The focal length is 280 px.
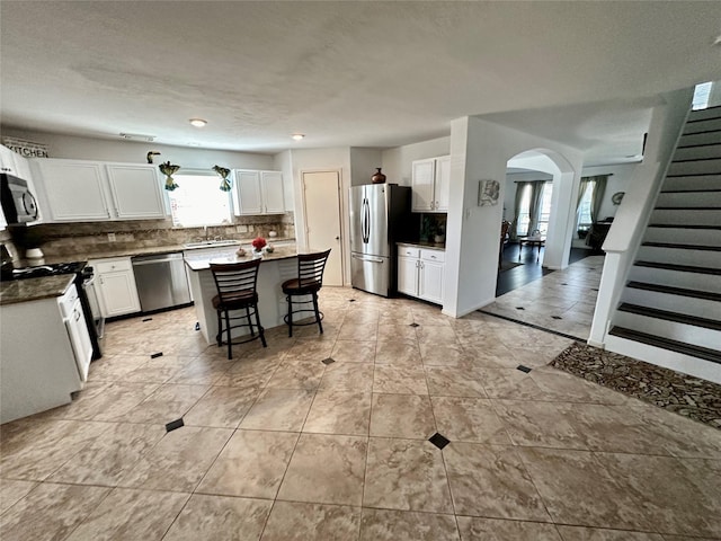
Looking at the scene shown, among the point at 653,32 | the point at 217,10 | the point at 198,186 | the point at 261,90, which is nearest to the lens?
the point at 217,10

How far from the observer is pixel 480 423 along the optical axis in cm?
198

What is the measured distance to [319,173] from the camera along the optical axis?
5008 millimetres

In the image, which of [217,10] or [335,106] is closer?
[217,10]

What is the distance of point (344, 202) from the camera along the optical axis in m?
5.06

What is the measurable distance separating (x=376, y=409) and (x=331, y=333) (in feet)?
4.62

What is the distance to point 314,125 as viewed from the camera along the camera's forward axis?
3.48m

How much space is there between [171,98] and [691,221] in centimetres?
575

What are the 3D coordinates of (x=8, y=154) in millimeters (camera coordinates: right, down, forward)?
(-3594, -1179, 2826)

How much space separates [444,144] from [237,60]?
3260 millimetres

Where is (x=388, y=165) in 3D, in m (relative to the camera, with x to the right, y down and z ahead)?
(0.52, -1.97, 5.18)

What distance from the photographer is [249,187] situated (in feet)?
16.7

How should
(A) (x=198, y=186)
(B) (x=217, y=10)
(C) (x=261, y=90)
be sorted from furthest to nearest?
(A) (x=198, y=186) → (C) (x=261, y=90) → (B) (x=217, y=10)

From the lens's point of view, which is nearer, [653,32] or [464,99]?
[653,32]

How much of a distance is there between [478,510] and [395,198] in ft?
12.2

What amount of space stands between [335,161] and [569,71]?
3538 millimetres

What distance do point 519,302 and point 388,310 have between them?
207cm

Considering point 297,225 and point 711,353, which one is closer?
point 711,353

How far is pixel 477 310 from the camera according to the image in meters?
4.03

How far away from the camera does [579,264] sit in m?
6.74

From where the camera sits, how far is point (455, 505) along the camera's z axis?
145 centimetres

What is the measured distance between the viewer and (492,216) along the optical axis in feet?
12.9

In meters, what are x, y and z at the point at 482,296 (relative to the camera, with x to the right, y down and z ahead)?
(1.83, 0.40, 4.14)
